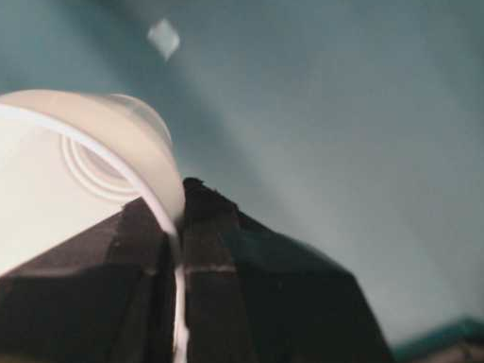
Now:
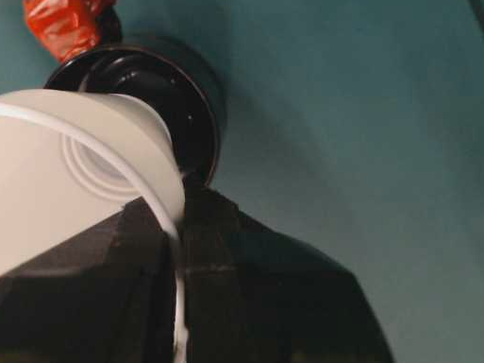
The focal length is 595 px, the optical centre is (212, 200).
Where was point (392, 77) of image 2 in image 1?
out of view
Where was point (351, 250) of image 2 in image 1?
out of view
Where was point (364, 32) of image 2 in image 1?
out of view
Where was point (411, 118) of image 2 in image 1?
out of view
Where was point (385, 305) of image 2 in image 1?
[309, 51]
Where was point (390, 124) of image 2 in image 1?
out of view
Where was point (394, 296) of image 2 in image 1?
[316, 40]
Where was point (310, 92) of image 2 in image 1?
out of view
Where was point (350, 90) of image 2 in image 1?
out of view
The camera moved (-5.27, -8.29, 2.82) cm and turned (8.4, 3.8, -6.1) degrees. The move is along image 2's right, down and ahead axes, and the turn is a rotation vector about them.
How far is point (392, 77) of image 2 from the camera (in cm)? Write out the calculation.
Same point in image 1: out of view, so can't triangulate
Estimated depth ~ 26.6 cm
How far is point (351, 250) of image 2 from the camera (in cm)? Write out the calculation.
Same point in image 1: out of view, so can't triangulate
Estimated depth ~ 29.5 cm
